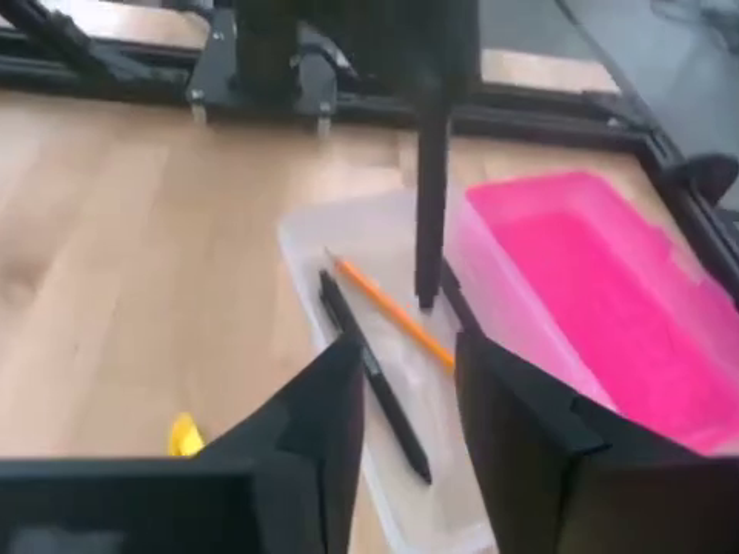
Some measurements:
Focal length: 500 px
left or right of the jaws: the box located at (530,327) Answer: Right
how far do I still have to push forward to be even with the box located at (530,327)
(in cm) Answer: 17.9 cm
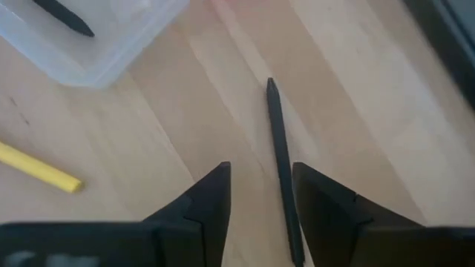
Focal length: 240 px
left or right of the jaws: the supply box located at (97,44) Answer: Left
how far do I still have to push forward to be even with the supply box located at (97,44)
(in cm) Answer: 8.3 cm
